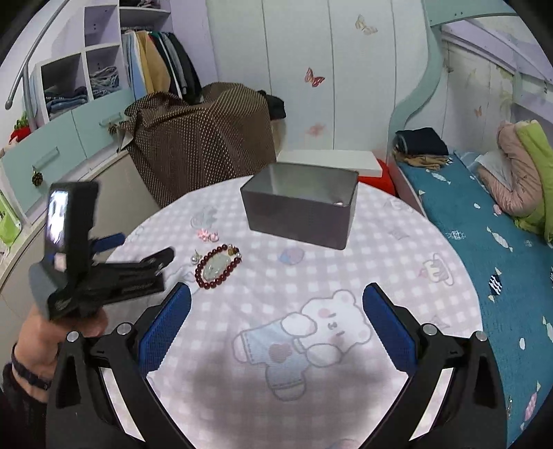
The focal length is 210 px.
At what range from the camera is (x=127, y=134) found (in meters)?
0.702

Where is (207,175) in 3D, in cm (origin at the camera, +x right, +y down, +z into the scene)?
(-24.8, -17.7, 72.8)

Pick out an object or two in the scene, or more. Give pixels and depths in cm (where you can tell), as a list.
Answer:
- box [300,213]: 25.6 cm
- bracelet [217,267]

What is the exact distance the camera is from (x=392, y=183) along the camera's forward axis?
1.070m

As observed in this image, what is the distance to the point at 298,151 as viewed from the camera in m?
1.373

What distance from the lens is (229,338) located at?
0.191 metres

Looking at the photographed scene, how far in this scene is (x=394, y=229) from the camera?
0.278 meters

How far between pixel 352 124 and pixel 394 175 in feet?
1.401

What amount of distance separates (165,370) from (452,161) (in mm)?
1651

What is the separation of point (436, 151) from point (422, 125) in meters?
0.281

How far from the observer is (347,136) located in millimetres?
1273

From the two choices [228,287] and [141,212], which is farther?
[141,212]

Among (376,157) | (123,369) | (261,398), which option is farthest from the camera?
(376,157)

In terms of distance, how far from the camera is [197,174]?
778 millimetres

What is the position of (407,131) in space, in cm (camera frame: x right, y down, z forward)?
(79.3, -56.7, 102.4)

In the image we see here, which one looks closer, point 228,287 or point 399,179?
point 228,287

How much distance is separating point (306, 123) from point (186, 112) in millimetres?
866

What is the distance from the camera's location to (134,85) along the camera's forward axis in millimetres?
704
